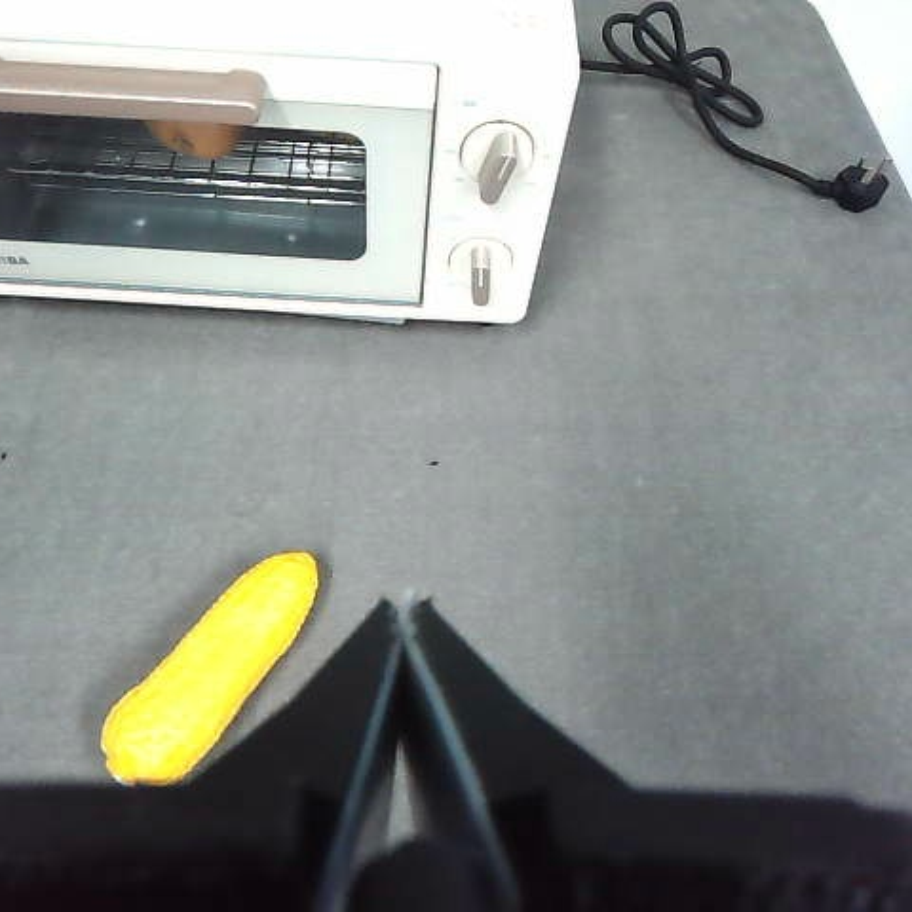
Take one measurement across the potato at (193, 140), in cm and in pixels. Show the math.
Actual size ≈ 3.7 cm
Edges: (160, 140), (234, 140)
Size in pixels = 234 - 160 = 74 px
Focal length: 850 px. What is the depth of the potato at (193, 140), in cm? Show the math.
Depth = focal length × actual size / size in pixels = 850 × 3.7 / 74 = 42.5 cm
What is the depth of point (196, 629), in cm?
40.8
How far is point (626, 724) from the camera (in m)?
0.430
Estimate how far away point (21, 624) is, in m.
0.439
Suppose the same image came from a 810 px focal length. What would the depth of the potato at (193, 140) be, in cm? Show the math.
Depth = focal length × actual size / size in pixels = 810 × 3.7 / 74 = 40.5 cm
